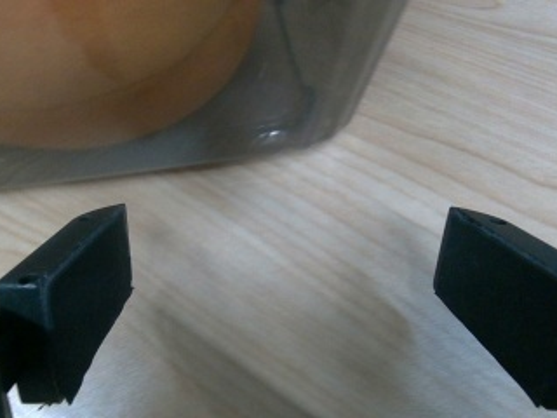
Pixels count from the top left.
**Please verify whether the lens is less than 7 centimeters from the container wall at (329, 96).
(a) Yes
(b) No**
(b)

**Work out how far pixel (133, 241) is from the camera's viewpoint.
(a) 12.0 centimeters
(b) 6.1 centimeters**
(a)

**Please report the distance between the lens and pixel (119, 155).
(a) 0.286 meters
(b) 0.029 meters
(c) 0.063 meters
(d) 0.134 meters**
(d)

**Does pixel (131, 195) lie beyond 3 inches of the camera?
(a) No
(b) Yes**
(b)

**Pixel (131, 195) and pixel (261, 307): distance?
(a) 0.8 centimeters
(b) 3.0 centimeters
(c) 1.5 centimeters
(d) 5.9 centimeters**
(d)

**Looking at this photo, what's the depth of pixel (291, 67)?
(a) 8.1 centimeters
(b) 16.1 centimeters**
(b)

